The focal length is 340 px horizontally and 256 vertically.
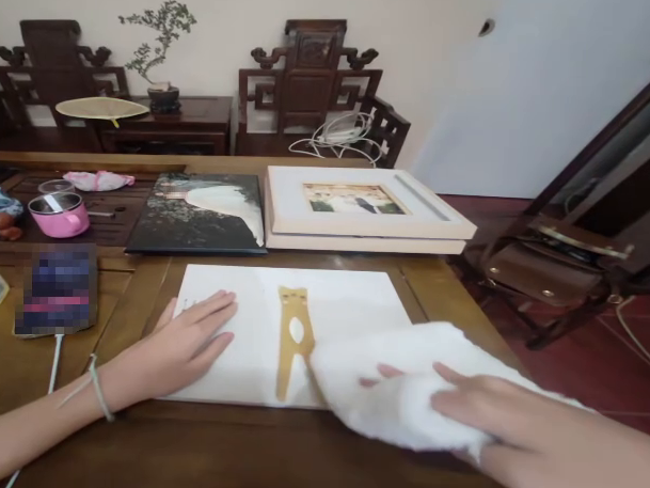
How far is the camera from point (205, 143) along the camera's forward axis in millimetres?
1097

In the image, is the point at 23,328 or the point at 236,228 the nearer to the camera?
the point at 23,328

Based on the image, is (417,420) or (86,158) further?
(86,158)

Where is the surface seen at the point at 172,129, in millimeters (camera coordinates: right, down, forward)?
(-526, -540, 1099)

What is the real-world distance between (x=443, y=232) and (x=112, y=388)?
451 millimetres

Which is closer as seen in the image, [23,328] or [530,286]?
[23,328]

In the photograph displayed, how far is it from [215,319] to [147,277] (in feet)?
0.47

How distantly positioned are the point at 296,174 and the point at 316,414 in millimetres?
489

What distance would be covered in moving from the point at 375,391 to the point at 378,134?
4.269ft

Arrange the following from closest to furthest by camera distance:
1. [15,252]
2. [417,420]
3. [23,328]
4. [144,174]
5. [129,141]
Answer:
[417,420], [23,328], [15,252], [144,174], [129,141]

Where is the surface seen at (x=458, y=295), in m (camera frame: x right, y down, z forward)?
(0.155, 0.082, 0.486)

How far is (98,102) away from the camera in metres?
0.98

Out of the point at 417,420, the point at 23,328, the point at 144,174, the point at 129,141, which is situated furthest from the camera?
the point at 129,141

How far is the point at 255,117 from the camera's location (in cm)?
141.7

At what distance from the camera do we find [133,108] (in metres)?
1.06

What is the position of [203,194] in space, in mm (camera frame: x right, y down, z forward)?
(-208, -115, 567)

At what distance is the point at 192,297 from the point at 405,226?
0.31 metres

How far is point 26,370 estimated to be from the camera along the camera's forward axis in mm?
273

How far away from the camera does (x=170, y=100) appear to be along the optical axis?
1.06 m

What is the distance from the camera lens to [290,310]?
1.273ft

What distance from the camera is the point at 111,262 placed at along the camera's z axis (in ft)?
1.40

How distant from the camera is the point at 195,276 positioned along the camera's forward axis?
40.7cm

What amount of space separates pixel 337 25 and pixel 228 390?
152.6cm
